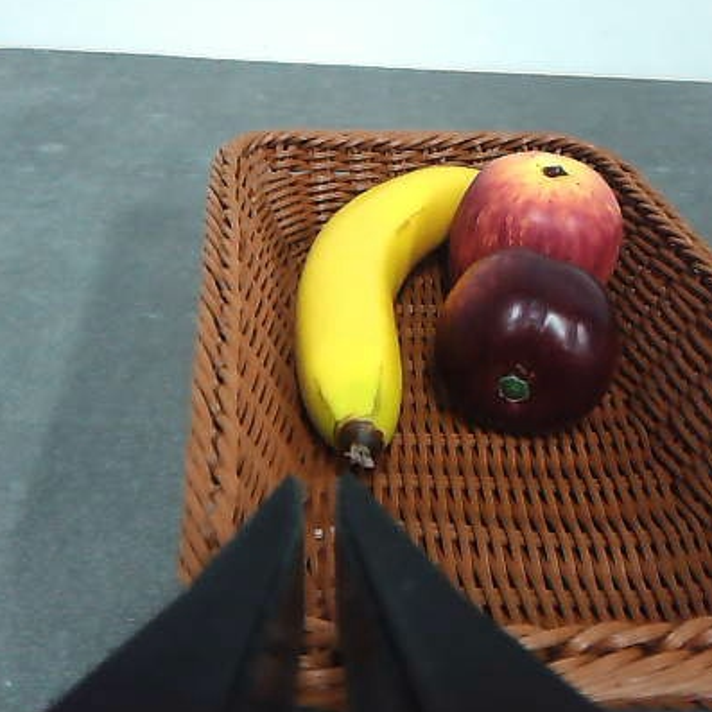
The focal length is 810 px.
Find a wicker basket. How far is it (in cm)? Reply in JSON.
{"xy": [678, 546], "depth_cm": 25.9}
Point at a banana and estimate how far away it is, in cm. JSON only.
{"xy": [361, 259], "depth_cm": 32.0}
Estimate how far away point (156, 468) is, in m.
0.288
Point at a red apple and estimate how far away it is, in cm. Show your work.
Location: (544, 203)
Endpoints: (456, 215), (621, 217)
Size in pixels = √((621 − 456)² + (217 − 215)²) = 165 px
True size ≈ 6.6 cm
Distance = focal length × true size / size in pixels = 810 × 6.6 / 165 = 32.4 cm
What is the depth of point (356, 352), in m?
0.272
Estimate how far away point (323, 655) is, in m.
0.175
